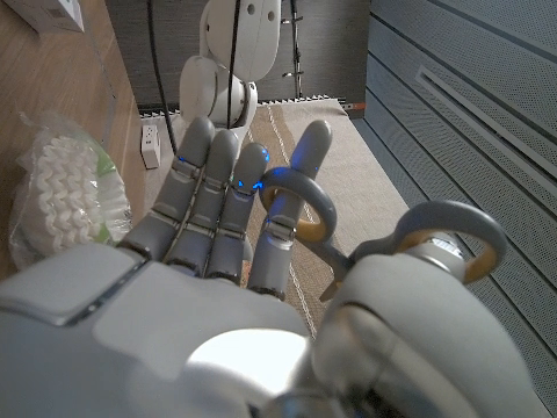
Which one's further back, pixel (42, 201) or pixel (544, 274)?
Pixel (544, 274)
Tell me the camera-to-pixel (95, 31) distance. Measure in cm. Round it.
57cm
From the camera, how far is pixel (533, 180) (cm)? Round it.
117cm
